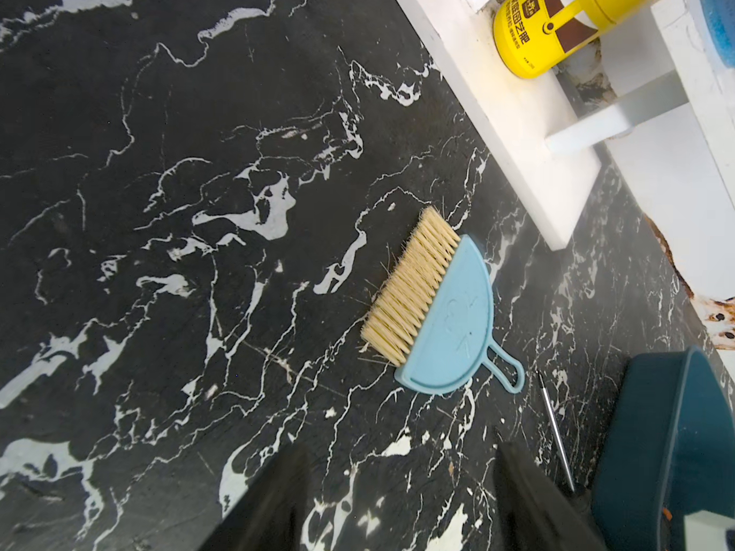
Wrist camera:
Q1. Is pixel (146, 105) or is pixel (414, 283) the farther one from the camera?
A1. pixel (414, 283)

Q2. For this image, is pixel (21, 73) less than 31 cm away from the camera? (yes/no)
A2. yes

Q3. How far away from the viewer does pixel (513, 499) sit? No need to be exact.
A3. 8 cm

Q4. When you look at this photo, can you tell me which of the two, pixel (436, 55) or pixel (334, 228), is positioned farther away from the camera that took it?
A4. pixel (436, 55)

